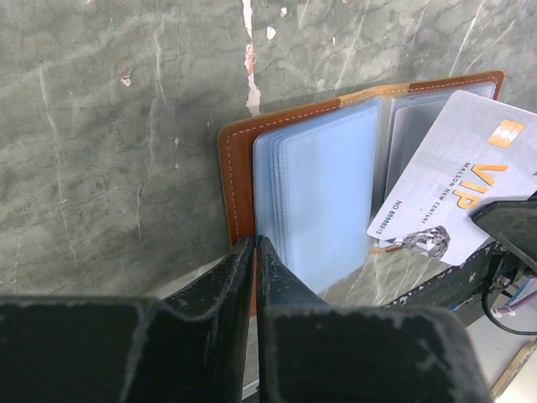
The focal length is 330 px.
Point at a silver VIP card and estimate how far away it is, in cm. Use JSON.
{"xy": [474, 159], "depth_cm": 14.0}
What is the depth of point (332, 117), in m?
0.136
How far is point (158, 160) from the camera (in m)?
0.117
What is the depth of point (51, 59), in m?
0.090
